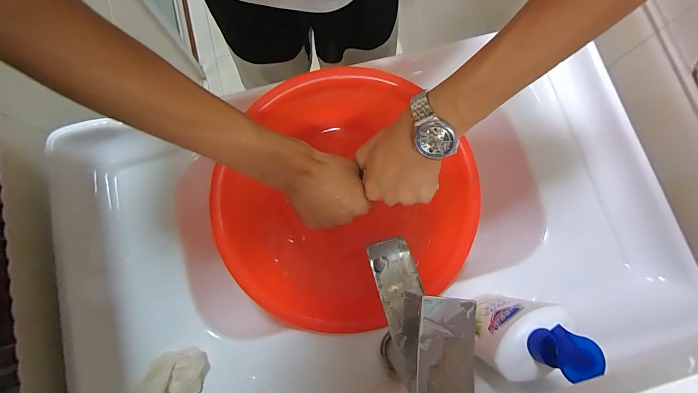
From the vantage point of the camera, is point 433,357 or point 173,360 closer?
point 433,357

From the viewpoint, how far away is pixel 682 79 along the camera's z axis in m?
0.407

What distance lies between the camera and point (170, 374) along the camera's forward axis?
38.6cm

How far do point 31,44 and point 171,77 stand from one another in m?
0.080

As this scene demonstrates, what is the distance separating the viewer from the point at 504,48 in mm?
266

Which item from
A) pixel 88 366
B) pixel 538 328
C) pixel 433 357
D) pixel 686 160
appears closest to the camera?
pixel 433 357

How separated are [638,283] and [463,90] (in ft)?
1.256

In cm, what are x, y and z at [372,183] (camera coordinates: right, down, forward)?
(2.7, -1.6, 36.5)

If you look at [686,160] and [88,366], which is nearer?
[88,366]

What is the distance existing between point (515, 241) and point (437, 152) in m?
0.250

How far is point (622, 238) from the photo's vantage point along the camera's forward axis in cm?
45.0

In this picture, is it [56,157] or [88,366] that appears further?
[56,157]

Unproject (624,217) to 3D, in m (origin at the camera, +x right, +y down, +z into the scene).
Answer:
(0.396, 0.030, 0.452)

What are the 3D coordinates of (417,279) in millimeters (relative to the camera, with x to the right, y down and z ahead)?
(66, 80, 303)

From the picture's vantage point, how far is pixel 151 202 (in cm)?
45.8

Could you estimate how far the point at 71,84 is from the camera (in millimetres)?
226

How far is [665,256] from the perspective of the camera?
0.421 meters

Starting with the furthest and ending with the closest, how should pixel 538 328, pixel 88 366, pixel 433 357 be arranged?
pixel 88 366 > pixel 538 328 > pixel 433 357

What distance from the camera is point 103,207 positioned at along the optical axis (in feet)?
1.482

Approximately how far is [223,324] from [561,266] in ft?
1.631

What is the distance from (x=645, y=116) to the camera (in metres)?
0.455

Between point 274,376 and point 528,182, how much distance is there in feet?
1.533

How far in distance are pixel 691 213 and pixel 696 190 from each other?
3.2 cm
